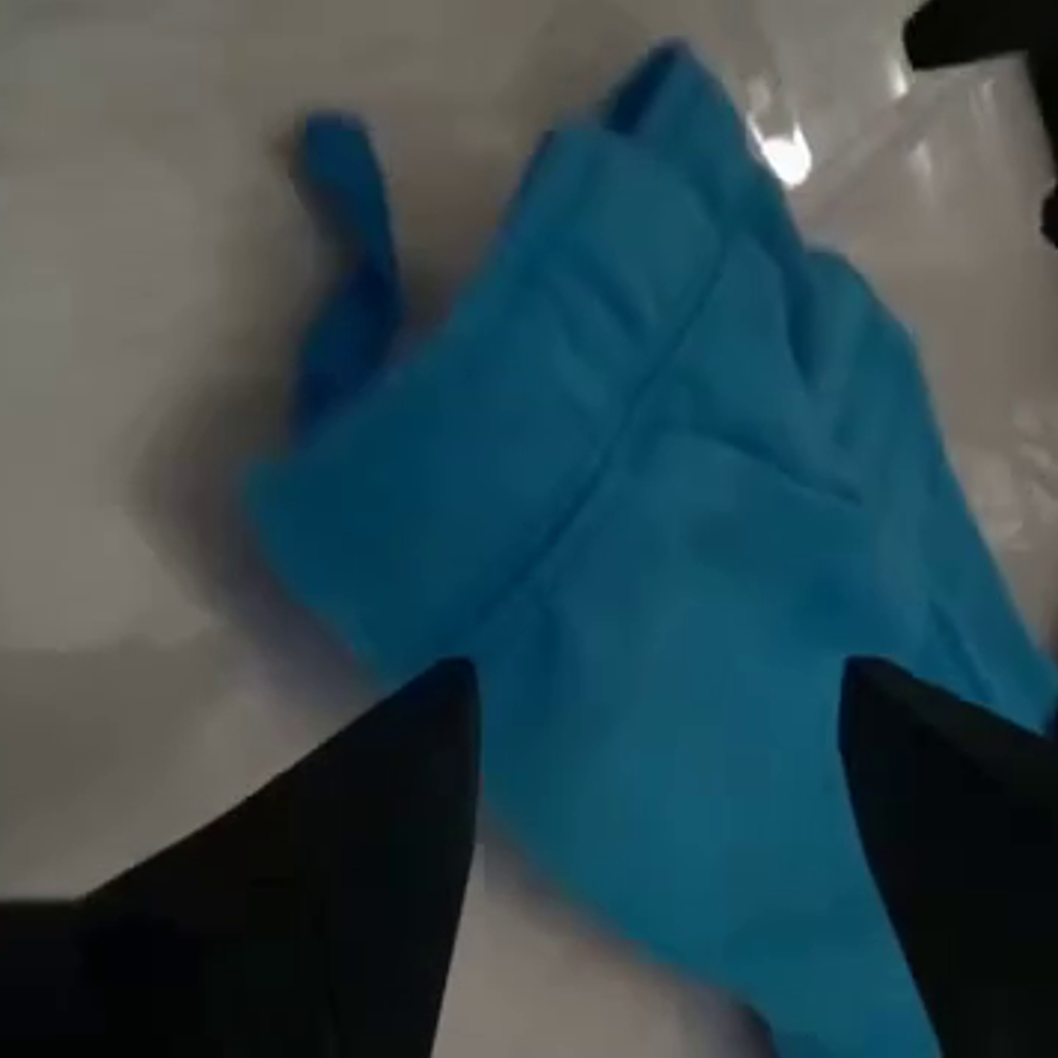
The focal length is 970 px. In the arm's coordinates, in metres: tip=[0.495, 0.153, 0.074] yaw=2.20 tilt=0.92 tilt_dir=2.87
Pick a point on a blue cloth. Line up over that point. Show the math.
Blue cloth: pixel (670, 465)
Spot straight below the gripper: (354, 698)
Error right in the image ~ 0.066 m
Error up in the image ~ 0.048 m
Image right, in the arm's axes = (cos(yaw), sin(yaw)) = (cos(2.20), sin(2.20)) = (-0.589, 0.808)
Image up, in the arm's axes = (-sin(yaw), cos(yaw)) = (-0.808, -0.589)
Move = error right * image right + error up * image up = 0.066 * (-0.589, 0.808) + 0.048 * (-0.808, -0.589) = (-0.078, 0.025) m
New position = tip + move = (0.495, 0.153) + (-0.078, 0.025) = (0.417, 0.178) m
Length of the move = sqrt((-0.078)**2 + 0.025**2) = 0.082 m
Lined up to begin with (within 0.02 m)? 0.082 >= 0.02, so no
